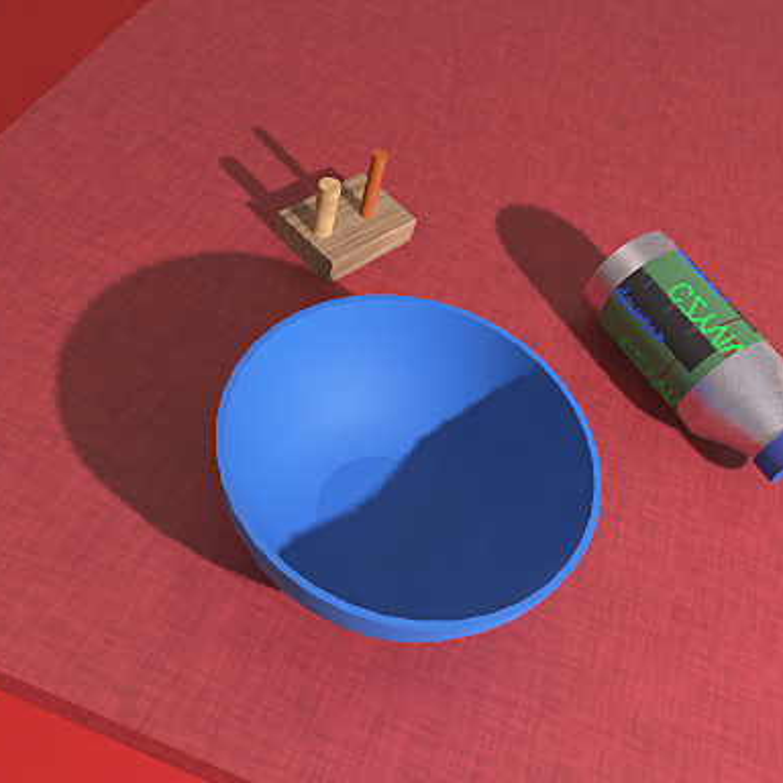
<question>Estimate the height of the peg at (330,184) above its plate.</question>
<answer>3 centimeters</answer>
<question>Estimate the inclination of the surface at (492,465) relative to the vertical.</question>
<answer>44 deg</answer>
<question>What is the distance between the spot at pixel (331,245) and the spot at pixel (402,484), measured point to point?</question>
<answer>14 centimeters</answer>
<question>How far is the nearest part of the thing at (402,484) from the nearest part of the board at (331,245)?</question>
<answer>7 centimeters</answer>
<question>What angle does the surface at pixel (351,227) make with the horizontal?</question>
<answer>0 deg</answer>
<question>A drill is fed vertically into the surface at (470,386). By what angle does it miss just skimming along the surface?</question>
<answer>28 deg</answer>
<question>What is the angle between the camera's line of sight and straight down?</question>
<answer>38 deg</answer>
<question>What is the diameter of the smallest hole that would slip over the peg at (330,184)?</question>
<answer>1 centimeter</answer>
